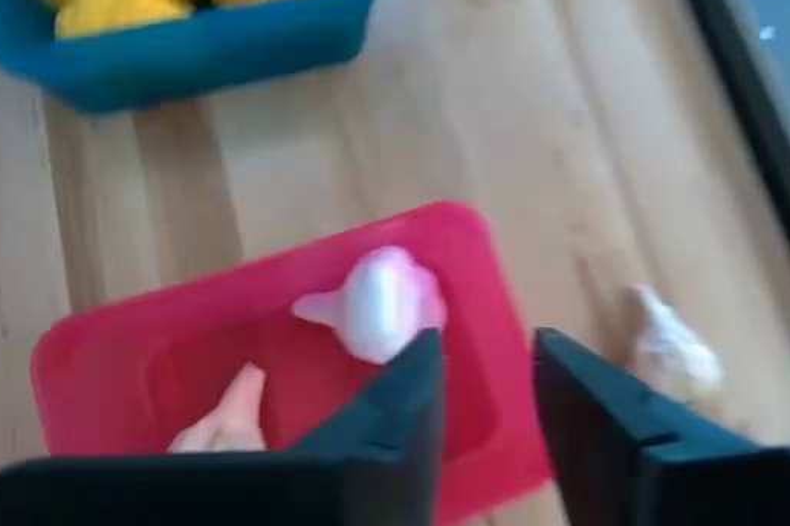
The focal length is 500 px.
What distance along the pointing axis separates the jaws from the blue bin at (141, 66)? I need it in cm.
16.4 cm
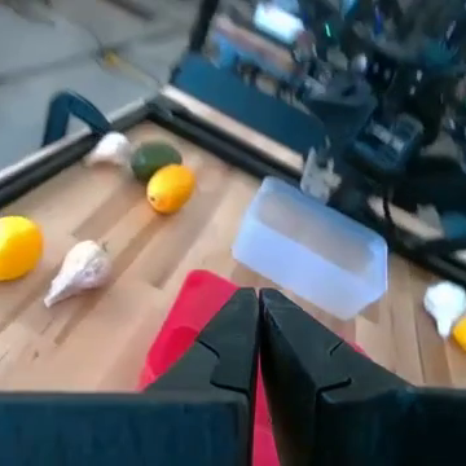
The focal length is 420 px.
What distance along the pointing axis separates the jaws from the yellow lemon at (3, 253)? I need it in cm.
22.3 cm
